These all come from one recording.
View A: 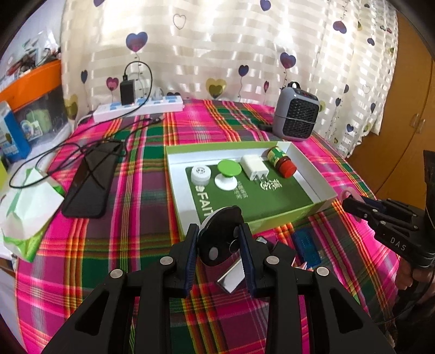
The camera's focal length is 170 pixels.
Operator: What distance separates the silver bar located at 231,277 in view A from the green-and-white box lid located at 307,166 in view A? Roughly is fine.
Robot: 235 mm
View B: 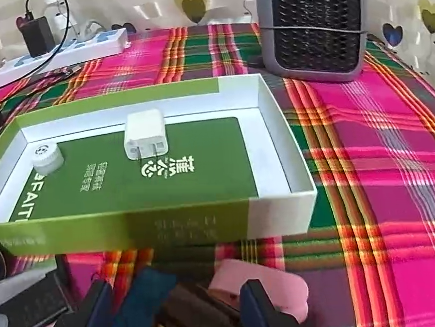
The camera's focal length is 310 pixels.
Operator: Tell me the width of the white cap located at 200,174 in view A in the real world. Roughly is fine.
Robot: 27 mm
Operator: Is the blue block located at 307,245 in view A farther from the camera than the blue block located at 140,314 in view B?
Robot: yes
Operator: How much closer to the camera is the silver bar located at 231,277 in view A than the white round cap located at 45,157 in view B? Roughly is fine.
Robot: 91 mm
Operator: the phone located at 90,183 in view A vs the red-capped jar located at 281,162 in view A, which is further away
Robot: the red-capped jar
